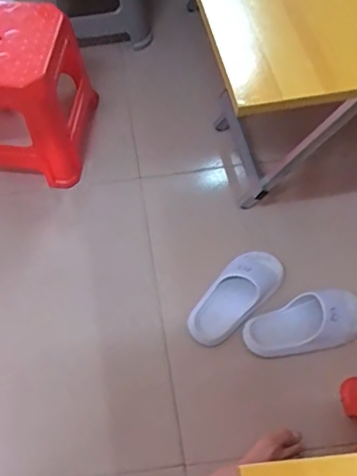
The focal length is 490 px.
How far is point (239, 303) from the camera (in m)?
0.91
